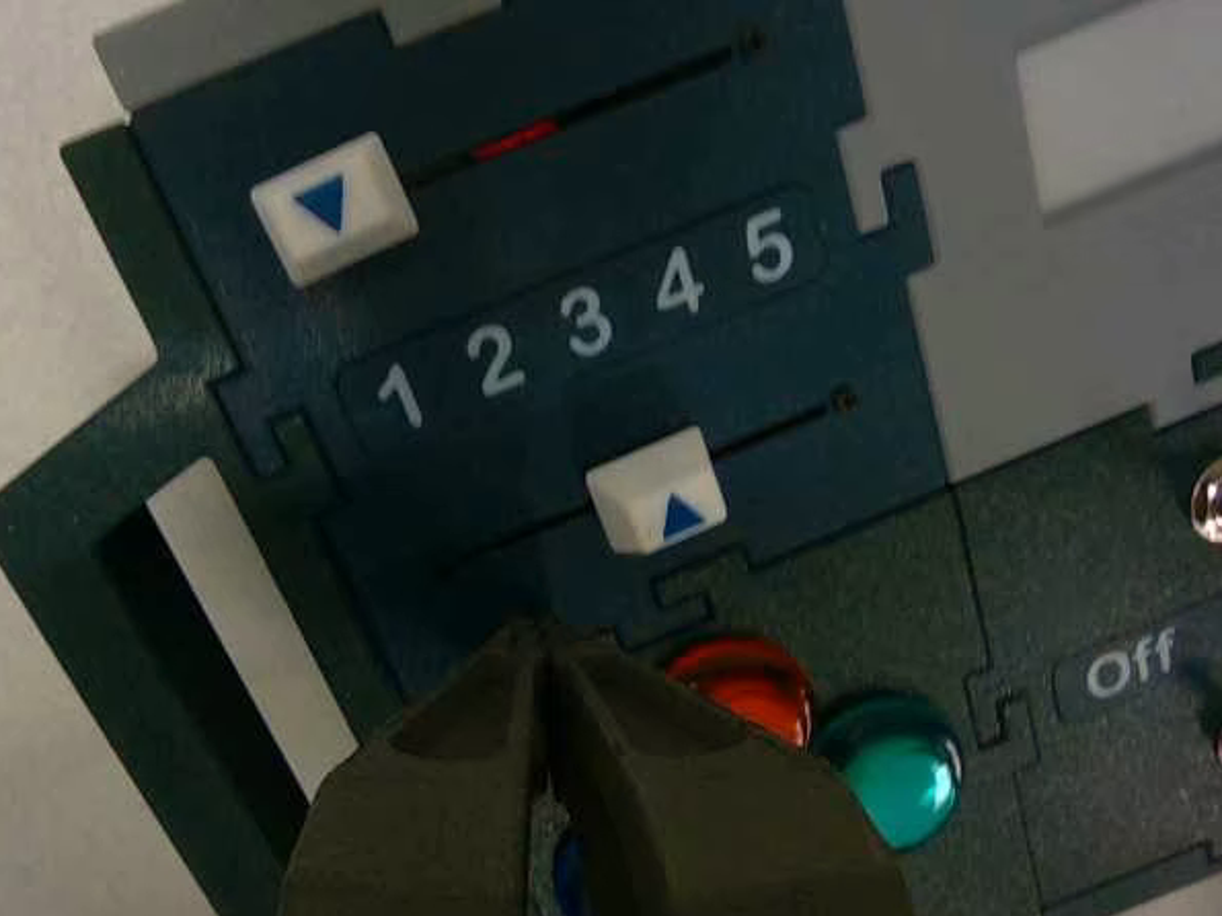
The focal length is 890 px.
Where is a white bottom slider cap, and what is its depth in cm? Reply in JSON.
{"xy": [658, 491], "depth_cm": 13.3}
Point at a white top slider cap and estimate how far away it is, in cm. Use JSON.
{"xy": [335, 212], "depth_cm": 11.1}
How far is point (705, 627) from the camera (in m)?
0.151
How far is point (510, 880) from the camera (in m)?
0.071
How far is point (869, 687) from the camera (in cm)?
15.9
